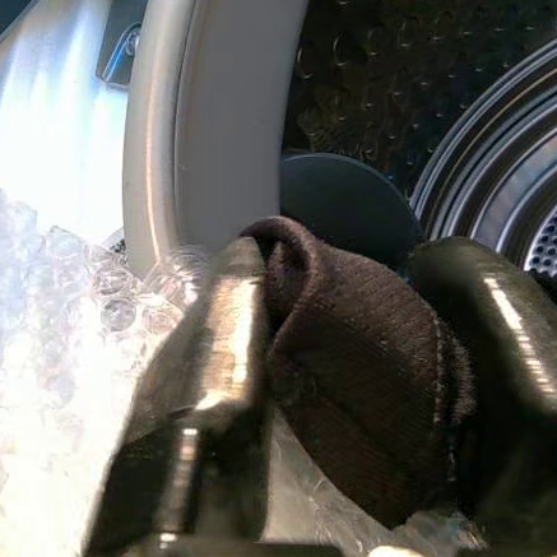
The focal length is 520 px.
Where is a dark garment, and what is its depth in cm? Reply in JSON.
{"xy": [371, 379], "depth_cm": 6.8}
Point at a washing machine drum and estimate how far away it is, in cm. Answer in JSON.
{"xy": [513, 97], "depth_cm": 57.2}
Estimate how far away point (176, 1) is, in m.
0.16
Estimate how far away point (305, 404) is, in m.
0.07
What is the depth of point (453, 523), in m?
0.07
